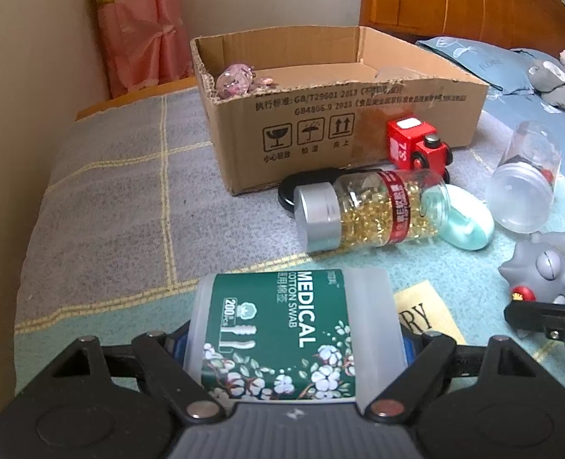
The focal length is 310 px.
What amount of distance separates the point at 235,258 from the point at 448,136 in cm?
22.4

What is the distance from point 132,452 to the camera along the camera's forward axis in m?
0.041

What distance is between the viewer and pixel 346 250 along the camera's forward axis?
196 mm

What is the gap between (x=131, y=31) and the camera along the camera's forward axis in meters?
0.629

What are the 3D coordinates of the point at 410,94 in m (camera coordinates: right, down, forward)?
(0.097, -0.105, 0.211)

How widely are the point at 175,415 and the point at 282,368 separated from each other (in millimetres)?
49

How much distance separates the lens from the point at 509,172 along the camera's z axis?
0.534 feet

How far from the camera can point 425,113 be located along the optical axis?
0.229 meters

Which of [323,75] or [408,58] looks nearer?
[408,58]

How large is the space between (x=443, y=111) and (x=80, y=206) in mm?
318

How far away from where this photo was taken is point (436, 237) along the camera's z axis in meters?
0.204

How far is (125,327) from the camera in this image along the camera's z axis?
157 millimetres

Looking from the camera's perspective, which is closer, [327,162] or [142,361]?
[142,361]

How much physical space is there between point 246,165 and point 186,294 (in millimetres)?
95

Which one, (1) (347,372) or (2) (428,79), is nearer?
(1) (347,372)

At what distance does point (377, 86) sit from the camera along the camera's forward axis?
0.653 ft

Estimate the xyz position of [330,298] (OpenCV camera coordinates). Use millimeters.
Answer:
(18, 27, 119)
